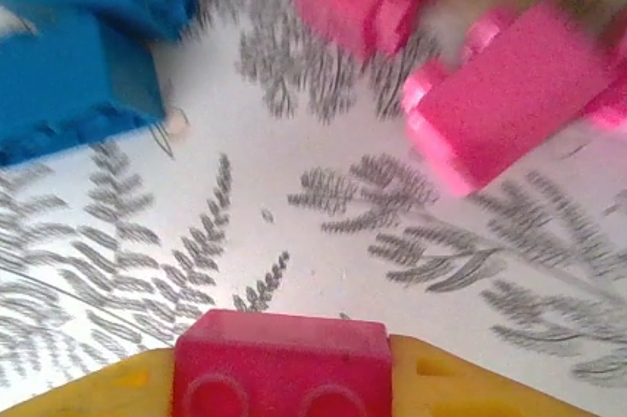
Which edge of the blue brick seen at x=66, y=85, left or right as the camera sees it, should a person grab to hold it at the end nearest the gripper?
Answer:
Right.
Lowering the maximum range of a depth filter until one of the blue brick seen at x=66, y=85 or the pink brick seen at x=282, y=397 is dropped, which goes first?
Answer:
The blue brick.
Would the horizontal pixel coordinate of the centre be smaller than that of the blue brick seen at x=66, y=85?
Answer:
No.
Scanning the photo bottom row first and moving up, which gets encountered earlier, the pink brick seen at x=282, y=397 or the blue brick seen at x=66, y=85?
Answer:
The pink brick.
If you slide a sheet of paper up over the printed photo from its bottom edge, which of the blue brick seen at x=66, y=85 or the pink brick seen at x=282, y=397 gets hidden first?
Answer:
The pink brick.
